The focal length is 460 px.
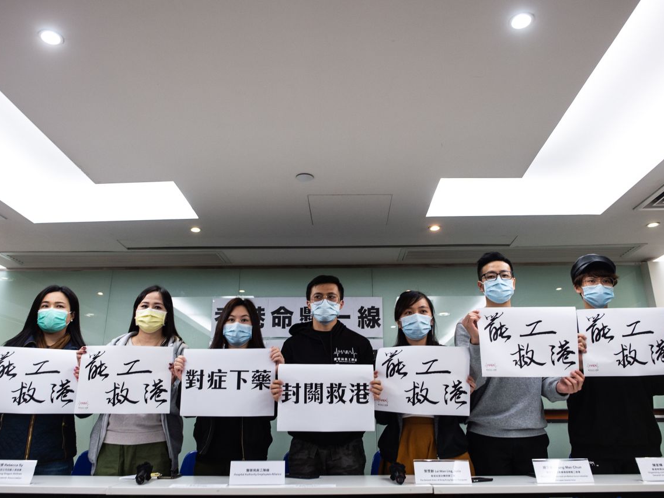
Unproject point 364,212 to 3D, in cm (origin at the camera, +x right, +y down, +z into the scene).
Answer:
(24, -27, 351)

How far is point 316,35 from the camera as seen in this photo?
1.86 m

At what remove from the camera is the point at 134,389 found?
1899 mm

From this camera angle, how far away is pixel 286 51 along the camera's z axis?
6.38 ft

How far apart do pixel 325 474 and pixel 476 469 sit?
667mm

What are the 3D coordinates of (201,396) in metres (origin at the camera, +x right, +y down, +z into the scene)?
(-0.54, 0.61, 1.90)

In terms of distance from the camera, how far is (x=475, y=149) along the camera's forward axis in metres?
2.72

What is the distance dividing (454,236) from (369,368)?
2313 millimetres

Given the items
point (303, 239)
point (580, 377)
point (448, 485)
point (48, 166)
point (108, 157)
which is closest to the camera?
point (448, 485)

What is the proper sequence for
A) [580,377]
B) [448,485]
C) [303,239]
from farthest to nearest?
[303,239]
[580,377]
[448,485]

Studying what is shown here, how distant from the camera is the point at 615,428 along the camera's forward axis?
6.39ft

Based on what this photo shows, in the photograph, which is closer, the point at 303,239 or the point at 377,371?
the point at 377,371

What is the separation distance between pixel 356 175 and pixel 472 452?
1.72 meters

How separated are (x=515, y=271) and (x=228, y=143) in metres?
3.13

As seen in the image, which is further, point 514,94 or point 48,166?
point 48,166

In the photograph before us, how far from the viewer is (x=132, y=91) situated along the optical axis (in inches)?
85.8

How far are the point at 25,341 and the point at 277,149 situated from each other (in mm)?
1639

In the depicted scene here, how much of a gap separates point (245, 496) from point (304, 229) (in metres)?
2.53

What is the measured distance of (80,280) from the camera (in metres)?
4.60

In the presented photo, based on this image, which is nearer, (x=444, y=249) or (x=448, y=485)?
(x=448, y=485)

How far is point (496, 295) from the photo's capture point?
7.33ft

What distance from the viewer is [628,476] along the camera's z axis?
1.65 meters

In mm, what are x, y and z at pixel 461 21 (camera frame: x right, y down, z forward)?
(502, -885, 1810)
